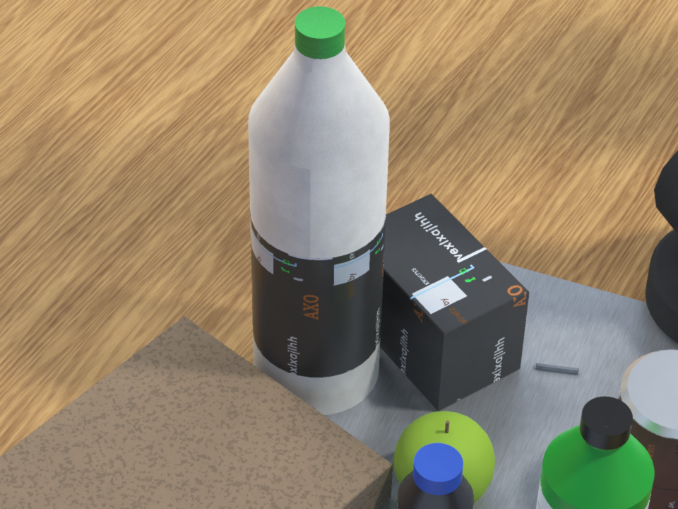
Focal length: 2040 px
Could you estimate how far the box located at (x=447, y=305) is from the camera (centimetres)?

137

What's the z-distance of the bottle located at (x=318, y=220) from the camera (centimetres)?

127

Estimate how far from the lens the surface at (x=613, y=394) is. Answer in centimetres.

142

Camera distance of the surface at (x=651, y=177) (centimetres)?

158

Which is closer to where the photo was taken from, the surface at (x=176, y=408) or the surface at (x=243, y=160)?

surface at (x=176, y=408)

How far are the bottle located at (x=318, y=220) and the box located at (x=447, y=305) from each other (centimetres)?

14

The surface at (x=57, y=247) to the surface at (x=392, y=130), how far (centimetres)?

28

